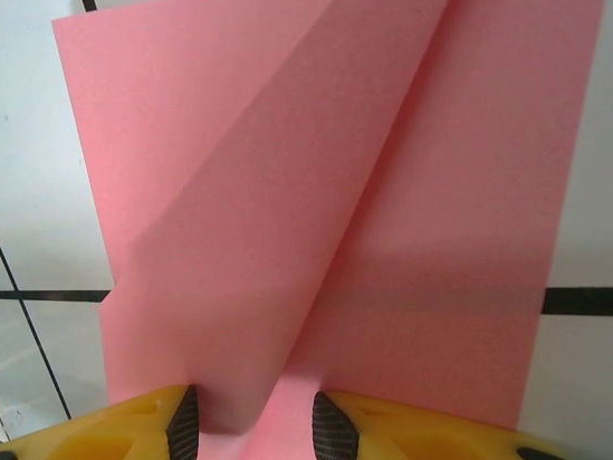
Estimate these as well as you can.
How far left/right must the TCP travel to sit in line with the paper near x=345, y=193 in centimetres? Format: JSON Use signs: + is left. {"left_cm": -1.1}
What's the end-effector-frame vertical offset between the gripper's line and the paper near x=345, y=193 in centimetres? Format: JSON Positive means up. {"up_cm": 5.0}
